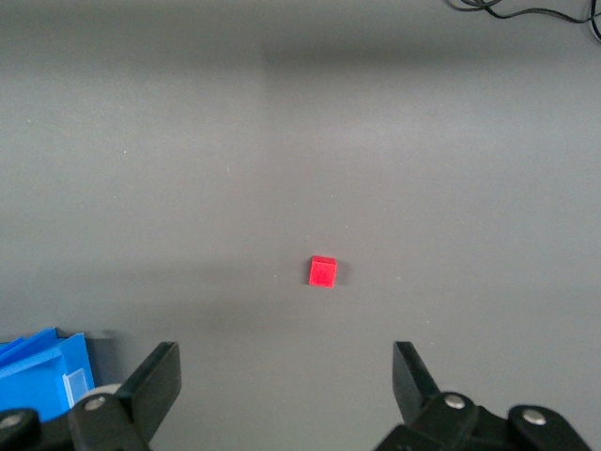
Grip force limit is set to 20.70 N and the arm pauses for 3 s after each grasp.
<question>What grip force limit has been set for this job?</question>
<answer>The grip force limit is set to 20.70 N.</answer>
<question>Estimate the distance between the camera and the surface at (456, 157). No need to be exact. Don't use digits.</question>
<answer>five hundred thirty-four millimetres</answer>
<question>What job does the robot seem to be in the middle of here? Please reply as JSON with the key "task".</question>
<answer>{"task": "apparently getting ready to pick up a small block"}</answer>
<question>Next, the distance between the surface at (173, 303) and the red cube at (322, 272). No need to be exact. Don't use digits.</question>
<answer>two hundred forty-six millimetres</answer>
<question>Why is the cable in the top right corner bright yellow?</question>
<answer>The cable in the top right corner is actually black, not yellow.</answer>
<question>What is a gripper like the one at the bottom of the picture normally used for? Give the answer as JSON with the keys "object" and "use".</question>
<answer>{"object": "gripper", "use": "grasping and holding things"}</answer>
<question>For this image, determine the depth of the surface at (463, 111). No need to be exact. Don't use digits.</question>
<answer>five hundred twenty-three millimetres</answer>
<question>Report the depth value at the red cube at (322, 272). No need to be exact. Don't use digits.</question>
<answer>five hundred twenty-nine millimetres</answer>
